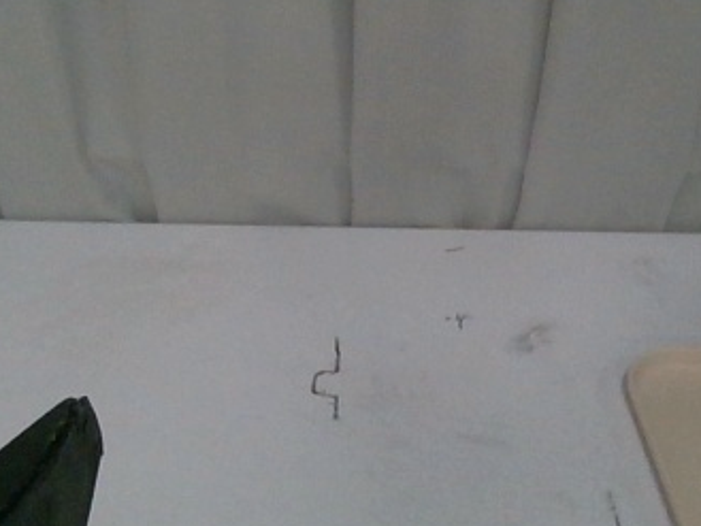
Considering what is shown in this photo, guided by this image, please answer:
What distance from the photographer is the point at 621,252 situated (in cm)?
60.3

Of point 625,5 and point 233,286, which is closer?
point 625,5

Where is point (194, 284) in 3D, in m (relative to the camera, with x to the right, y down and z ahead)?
(-0.104, 0.014, 0.571)

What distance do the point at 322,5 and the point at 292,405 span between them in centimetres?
24.1

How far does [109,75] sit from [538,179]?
0.298 meters

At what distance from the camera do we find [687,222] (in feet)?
2.031

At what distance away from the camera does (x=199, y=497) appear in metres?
0.423

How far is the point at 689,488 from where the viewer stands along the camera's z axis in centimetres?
42.4

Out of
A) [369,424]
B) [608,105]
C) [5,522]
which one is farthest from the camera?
[608,105]

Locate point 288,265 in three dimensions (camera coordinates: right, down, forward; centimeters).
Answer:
(-4.3, 0.1, 59.0)

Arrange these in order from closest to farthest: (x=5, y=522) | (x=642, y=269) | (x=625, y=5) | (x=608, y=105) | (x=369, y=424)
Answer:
(x=5, y=522) < (x=369, y=424) < (x=625, y=5) < (x=608, y=105) < (x=642, y=269)

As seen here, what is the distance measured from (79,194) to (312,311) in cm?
20.3

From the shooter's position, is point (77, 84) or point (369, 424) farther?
point (77, 84)

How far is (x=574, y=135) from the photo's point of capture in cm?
56.3

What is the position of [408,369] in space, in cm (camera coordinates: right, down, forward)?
(3.4, 6.2, 50.2)

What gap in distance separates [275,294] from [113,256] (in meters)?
0.127

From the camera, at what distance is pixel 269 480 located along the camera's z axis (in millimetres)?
433

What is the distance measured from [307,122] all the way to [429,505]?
0.879 ft

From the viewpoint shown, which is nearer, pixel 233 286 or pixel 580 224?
pixel 233 286

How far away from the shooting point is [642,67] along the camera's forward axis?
1.732ft

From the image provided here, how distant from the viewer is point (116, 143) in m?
0.588

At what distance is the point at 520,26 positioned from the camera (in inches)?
20.34

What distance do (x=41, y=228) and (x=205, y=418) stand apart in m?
0.247
